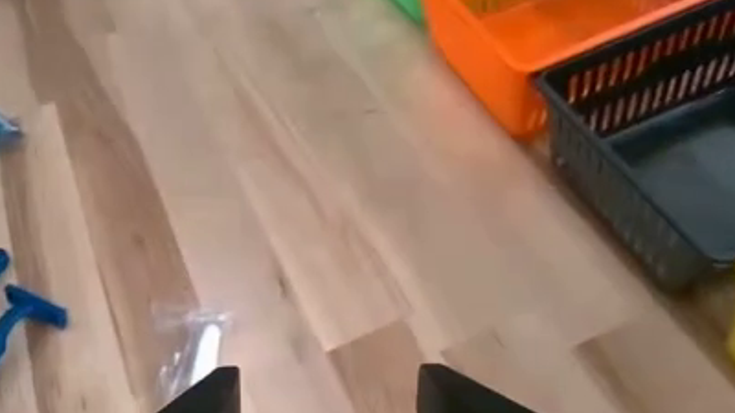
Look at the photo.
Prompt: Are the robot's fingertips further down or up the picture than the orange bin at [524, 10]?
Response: down

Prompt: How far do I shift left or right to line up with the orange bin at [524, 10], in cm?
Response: right: 13.3cm

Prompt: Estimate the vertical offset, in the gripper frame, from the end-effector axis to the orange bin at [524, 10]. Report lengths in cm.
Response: up: 8.5cm

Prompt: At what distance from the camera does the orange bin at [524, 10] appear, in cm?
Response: approx. 35.0cm

